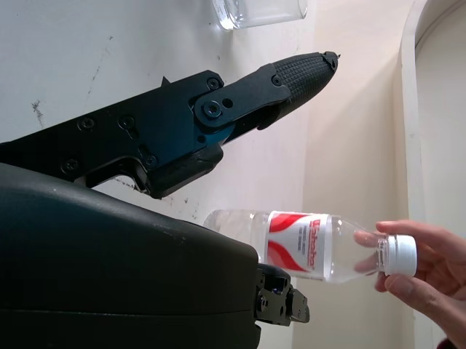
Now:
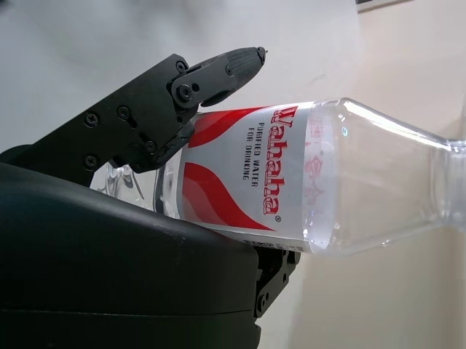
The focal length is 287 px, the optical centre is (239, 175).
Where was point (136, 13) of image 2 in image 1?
[220, 61]
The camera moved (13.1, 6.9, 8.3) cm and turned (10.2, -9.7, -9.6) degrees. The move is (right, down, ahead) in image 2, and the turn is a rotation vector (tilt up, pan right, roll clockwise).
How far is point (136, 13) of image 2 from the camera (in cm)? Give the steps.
Same point in image 1: (220, 61)
Lens distortion: small
With the camera's turn undone = (220, 61) rotated by (-10.2, 9.7, 9.6) degrees = (283, 119)
Shift in x = 283 - 136 = 147 px
Pixels from centre = 283 - 239 = 44 px
Depth = (focal length · move right - pixels from centre · move ahead) / shift = (287 · 13.1 - 44 · 8.3) / 147 = (3759.7 - 365.2) / 147 = 3394.5 / 147 = 23.1 cm
